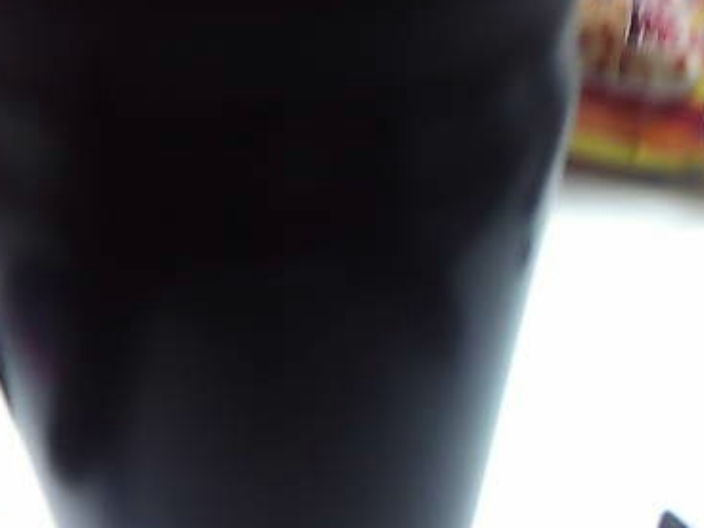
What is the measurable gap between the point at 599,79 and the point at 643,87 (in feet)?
0.05

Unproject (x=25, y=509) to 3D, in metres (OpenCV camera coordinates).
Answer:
(-0.082, 0.061, 0.230)

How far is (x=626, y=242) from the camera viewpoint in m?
0.30

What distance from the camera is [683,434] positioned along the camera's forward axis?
0.25 metres

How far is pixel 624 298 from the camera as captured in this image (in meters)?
0.28

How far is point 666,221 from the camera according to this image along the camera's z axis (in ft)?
1.02

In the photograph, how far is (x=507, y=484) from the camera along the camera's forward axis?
0.780 feet

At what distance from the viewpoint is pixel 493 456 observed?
0.799 ft

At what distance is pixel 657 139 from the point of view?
0.30 m

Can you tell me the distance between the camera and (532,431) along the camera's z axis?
249 mm

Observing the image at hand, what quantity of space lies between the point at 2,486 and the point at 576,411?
15.6cm

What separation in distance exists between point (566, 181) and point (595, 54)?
5.1cm

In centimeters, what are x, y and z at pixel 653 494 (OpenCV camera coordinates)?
(8.1, 6.2, 23.7)

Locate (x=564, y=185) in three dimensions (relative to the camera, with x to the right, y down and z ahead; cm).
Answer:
(8.0, -2.9, 32.1)

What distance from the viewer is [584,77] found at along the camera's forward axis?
0.979ft

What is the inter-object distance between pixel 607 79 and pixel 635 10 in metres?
0.03
